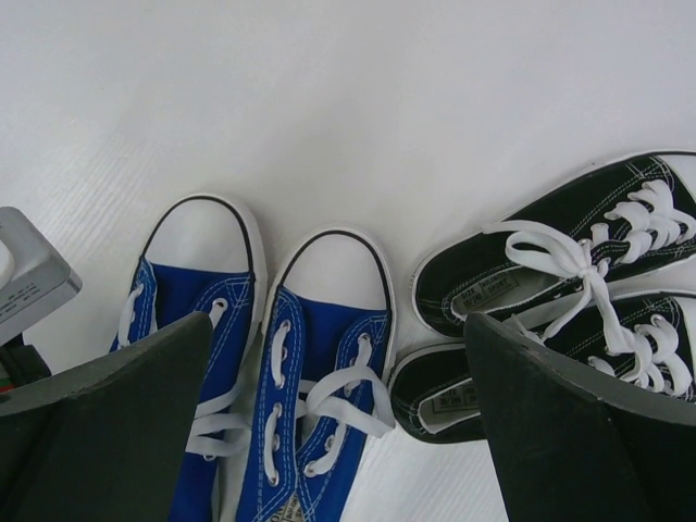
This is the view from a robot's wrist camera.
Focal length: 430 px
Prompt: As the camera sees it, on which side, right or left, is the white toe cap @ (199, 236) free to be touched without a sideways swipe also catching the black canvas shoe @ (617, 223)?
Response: Left.

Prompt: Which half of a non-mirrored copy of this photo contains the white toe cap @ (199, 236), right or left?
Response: Left.

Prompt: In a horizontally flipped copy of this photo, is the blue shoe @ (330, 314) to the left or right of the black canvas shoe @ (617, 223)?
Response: Right.

